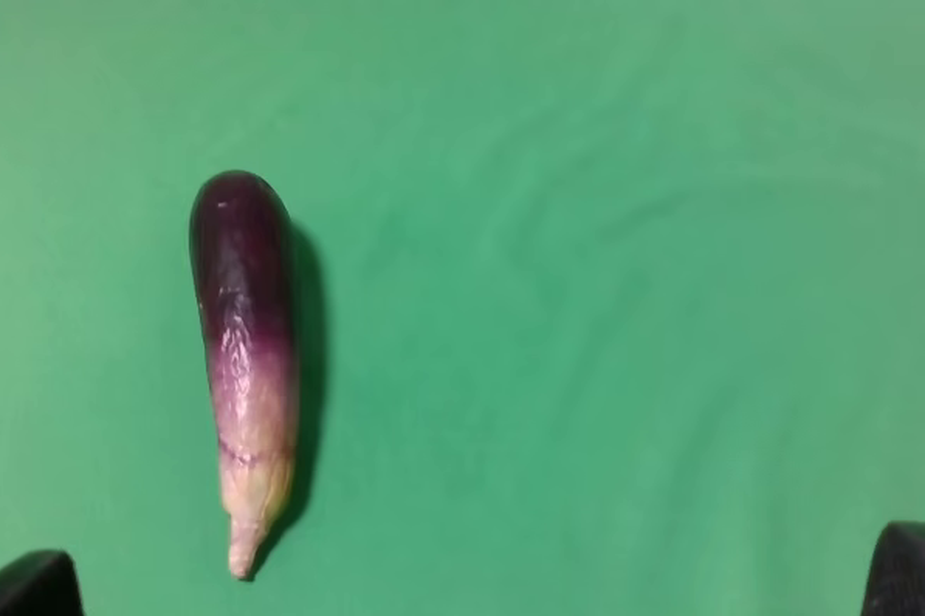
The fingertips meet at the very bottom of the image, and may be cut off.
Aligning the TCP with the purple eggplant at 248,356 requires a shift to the left.
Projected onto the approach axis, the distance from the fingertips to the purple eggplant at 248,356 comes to 23 cm.
